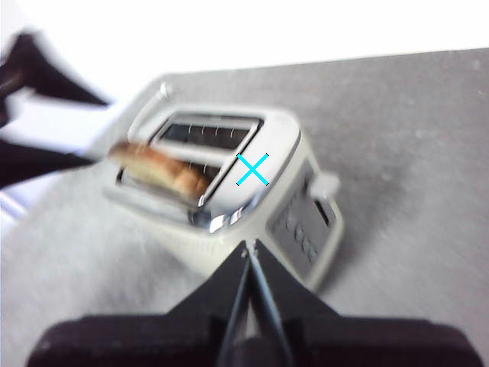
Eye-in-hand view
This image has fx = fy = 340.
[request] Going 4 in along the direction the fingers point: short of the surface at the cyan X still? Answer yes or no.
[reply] yes
